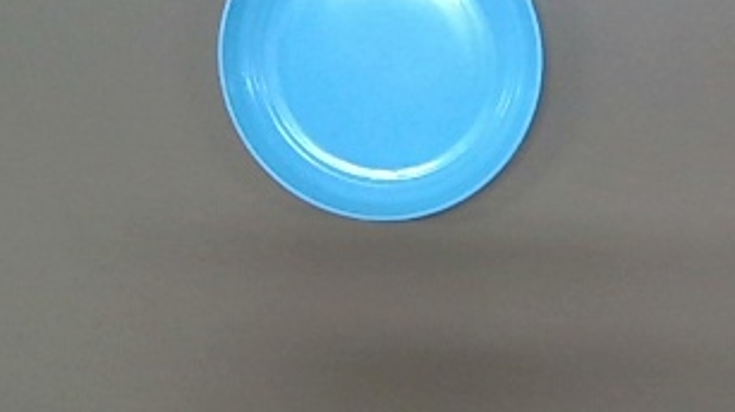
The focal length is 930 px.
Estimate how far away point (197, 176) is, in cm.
60.6
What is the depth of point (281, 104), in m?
0.588
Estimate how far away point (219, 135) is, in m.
0.601
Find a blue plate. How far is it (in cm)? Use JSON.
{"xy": [379, 44], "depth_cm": 58.3}
